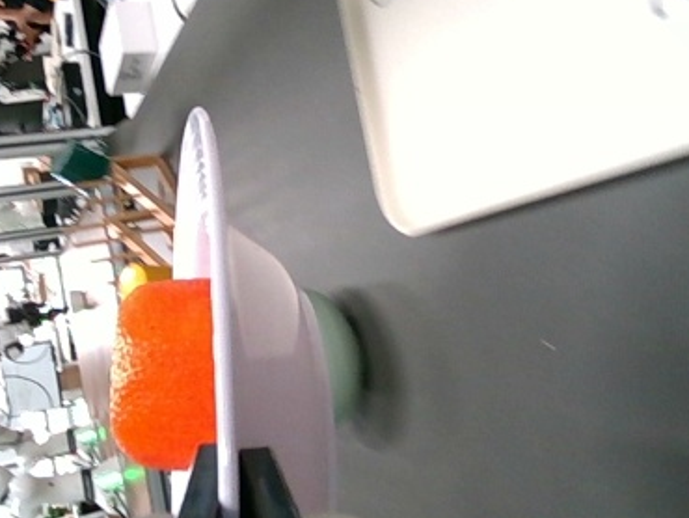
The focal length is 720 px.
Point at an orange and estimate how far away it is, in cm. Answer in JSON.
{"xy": [162, 369], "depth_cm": 21.2}
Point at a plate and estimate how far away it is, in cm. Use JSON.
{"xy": [233, 334], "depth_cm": 15.3}
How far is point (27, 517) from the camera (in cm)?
236.6
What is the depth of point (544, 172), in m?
0.350
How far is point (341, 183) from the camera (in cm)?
56.4
